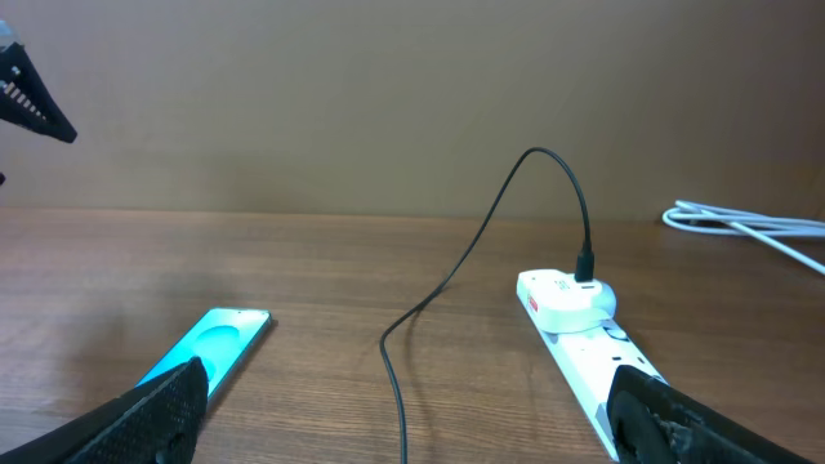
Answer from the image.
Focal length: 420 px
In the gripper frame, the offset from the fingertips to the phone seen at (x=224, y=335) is 6.7in left, 6.9in down and 9.3in forward.
